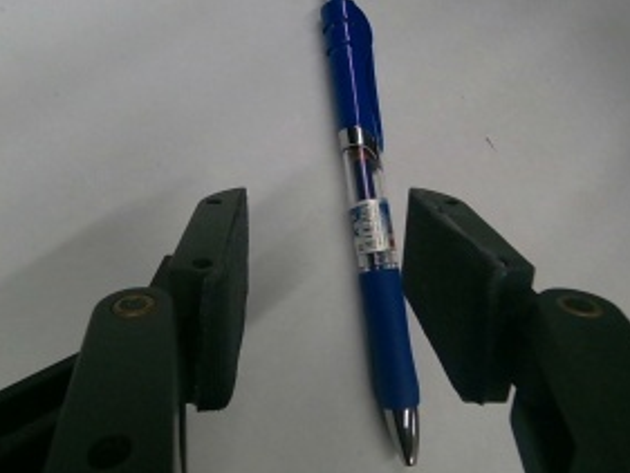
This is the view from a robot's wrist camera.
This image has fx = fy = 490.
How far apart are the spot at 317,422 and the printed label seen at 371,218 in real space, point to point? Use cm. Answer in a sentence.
The spot at 317,422 and the printed label seen at 371,218 are 6.1 cm apart.
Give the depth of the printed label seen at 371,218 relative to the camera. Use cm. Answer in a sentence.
Seen from the camera, the printed label seen at 371,218 lies at a depth of 14.9 cm.
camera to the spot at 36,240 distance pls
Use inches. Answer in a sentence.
From where the picture was taken, the spot at 36,240 is about 4.7 in away.
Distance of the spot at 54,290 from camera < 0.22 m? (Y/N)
Y
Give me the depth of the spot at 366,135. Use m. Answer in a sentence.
Looking through the camera, the spot at 366,135 is about 0.152 m away.
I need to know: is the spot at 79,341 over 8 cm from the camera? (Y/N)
Y
